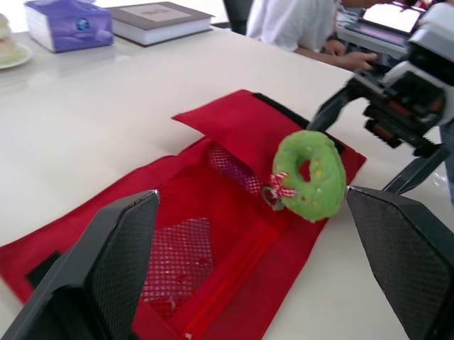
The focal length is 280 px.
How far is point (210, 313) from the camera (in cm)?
18.4
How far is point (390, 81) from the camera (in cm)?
23.8
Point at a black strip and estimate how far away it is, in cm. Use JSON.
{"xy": [287, 112], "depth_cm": 30.2}
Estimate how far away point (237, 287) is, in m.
0.204
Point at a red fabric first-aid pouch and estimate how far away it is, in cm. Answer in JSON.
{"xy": [229, 255], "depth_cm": 22.1}
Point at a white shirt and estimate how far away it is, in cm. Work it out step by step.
Location: (289, 25)
Edges: (247, 25), (333, 25)
Span in pixels = 333 - 247 = 86 px
True span ≈ 29.0 cm
Distance from the camera = focal length · true span / span in pixels = 280 · 29.0 / 86 = 94.4 cm
